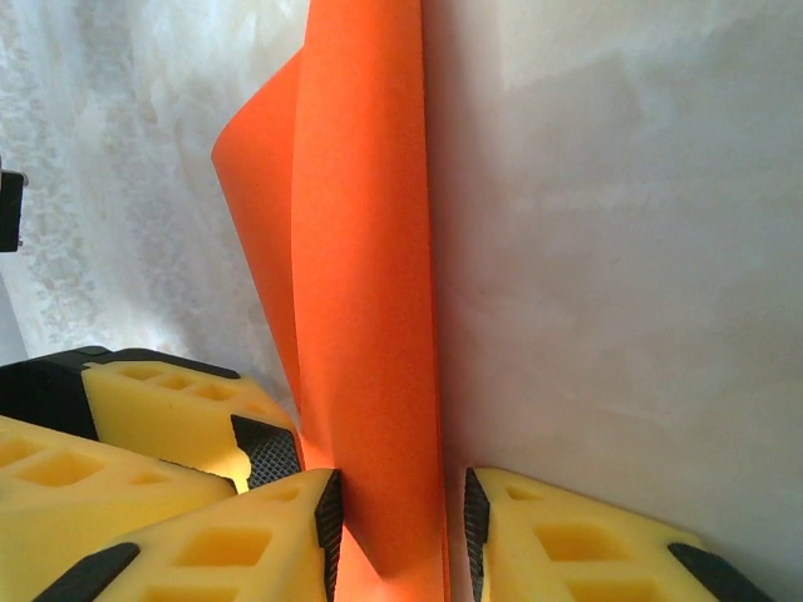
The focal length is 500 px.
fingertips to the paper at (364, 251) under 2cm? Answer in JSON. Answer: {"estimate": false}
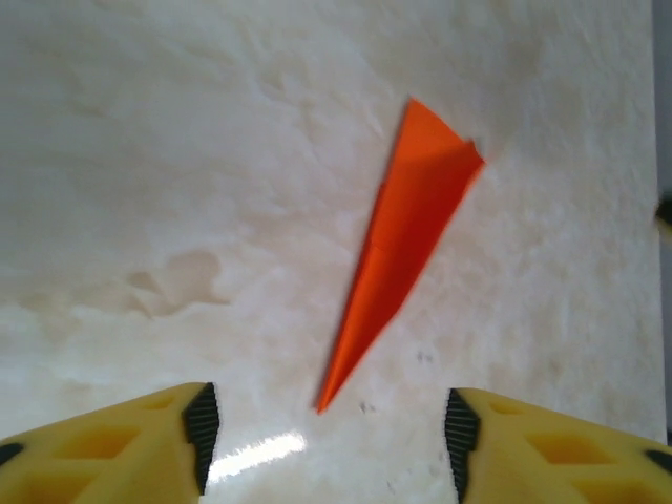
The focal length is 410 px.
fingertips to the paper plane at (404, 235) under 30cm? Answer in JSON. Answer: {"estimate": true}
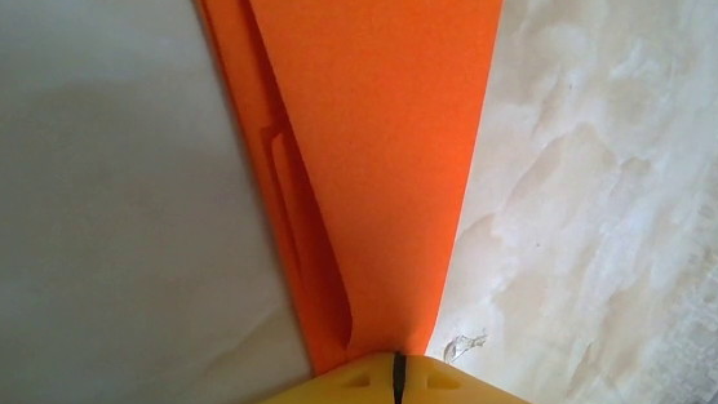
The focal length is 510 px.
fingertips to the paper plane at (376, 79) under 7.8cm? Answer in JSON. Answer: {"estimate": true}
